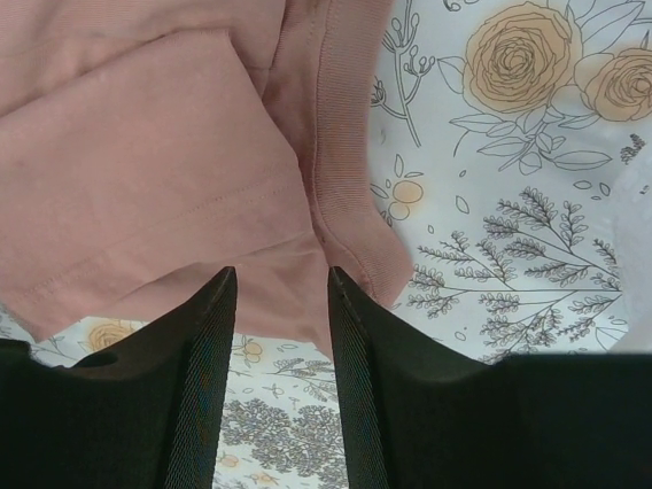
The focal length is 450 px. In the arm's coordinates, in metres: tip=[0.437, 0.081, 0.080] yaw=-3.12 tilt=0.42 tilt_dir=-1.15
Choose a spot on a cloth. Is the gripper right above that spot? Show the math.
Cloth: at (142, 107)
Going straight down, the gripper lands at: (297, 225)
Error right in the image ≈ -0.064 m
Error up in the image ≈ 0.042 m
Image right, in the arm's axes = (cos(yaw), sin(yaw)) = (cos(-3.12), sin(-3.12)) = (-1.000, -0.022)
Image up, in the arm's axes = (-sin(yaw), cos(yaw)) = (0.022, -1.000)
Move = error right · image right + error up · image up = -0.064 · (-1.000, -0.022) + 0.042 · (0.022, -1.000) = (0.065, -0.041) m
New position = tip + move = (0.437, 0.081) + (0.065, -0.041) = (0.502, 0.040) m
Distance to move = √(0.065² + (-0.041)²) = 0.077 m
Lined up (within 0.02 m)? 0.077 ≥ 0.02, so no
